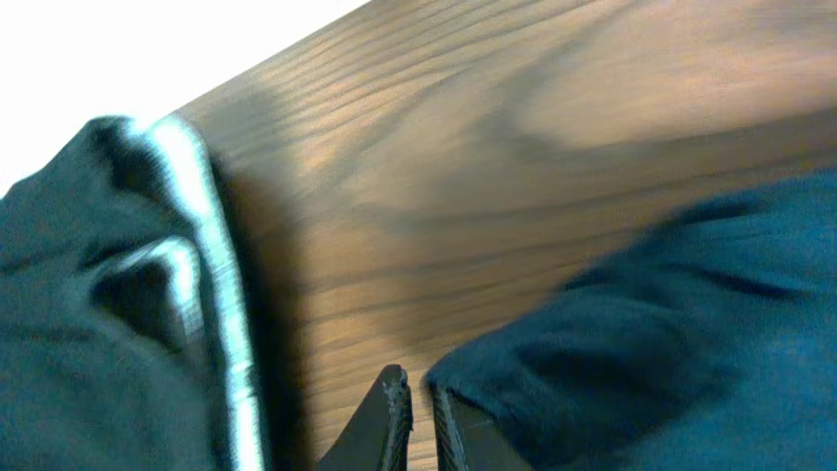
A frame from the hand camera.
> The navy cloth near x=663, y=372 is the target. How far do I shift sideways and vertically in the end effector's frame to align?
79 millimeters right; 27 millimeters down
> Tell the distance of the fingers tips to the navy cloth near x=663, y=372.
89 millimeters
